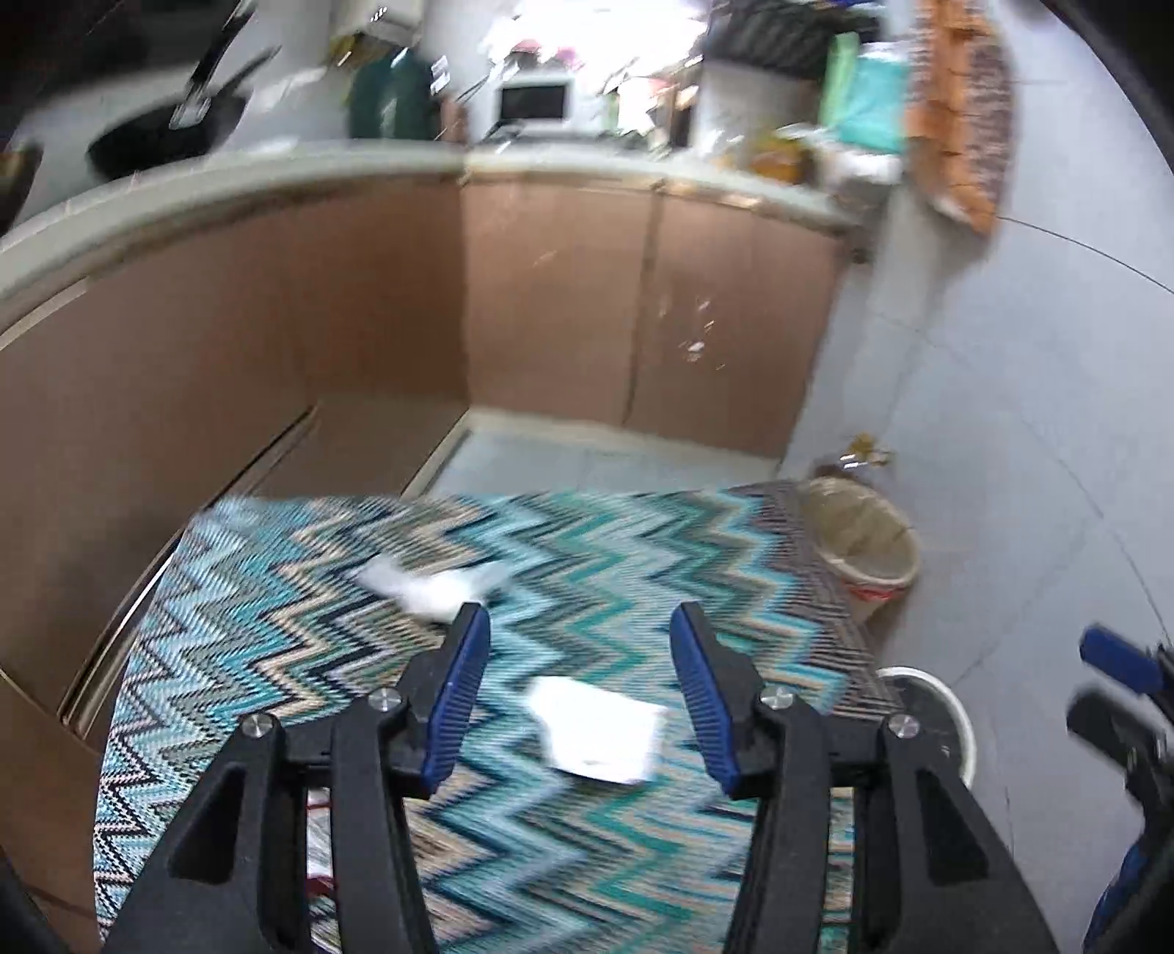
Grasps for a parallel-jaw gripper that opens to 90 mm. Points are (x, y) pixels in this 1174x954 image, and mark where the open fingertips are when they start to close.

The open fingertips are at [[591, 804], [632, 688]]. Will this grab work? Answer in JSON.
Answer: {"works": true}

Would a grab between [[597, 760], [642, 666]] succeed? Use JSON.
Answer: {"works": false, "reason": "finger_hits_object"}

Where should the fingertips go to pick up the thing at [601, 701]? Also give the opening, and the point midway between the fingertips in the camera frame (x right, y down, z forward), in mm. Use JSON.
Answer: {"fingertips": [[564, 795], [604, 680]], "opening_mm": 77, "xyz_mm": [3, 137, 230]}

